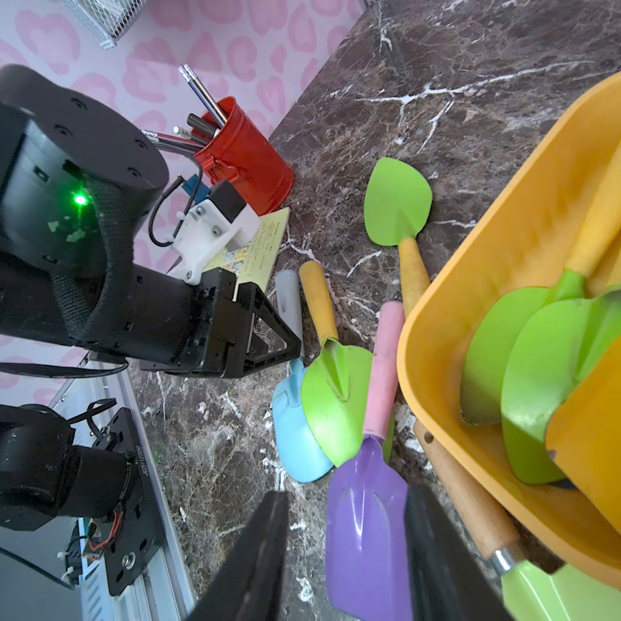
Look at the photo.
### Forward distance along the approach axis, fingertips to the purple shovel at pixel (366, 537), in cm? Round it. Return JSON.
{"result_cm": 8}

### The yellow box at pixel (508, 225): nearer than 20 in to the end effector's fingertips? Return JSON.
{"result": true}

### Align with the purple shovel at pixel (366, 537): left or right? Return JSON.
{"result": "right"}

